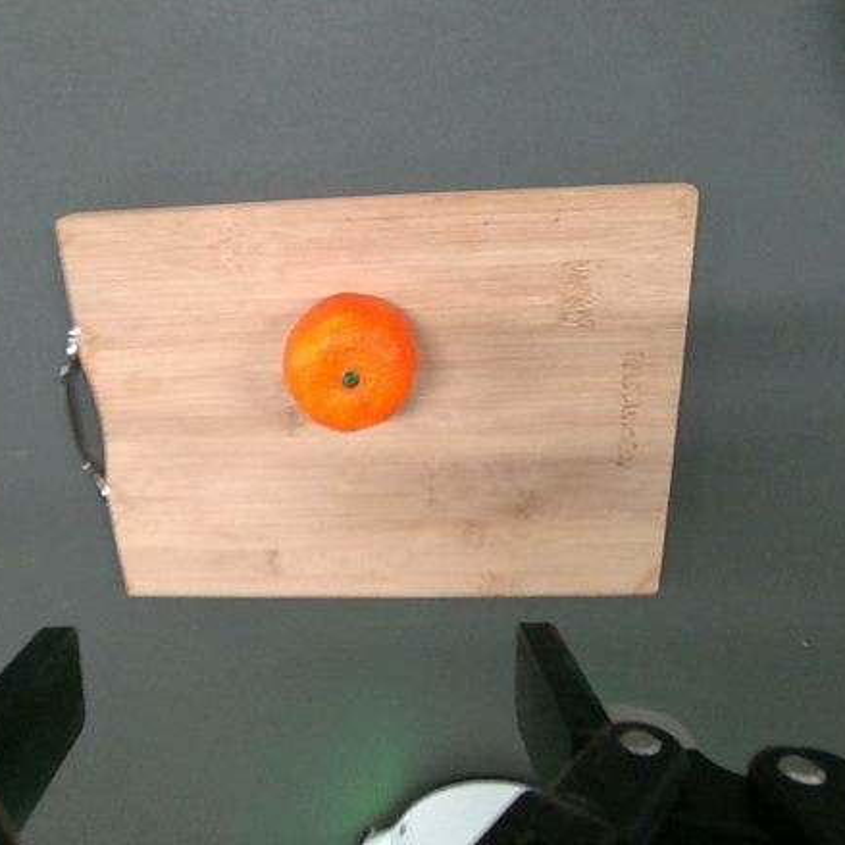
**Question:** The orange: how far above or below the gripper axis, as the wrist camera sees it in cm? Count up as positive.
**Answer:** 6.2

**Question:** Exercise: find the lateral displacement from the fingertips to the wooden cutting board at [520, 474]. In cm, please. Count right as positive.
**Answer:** 10.8

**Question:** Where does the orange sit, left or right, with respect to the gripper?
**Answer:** right

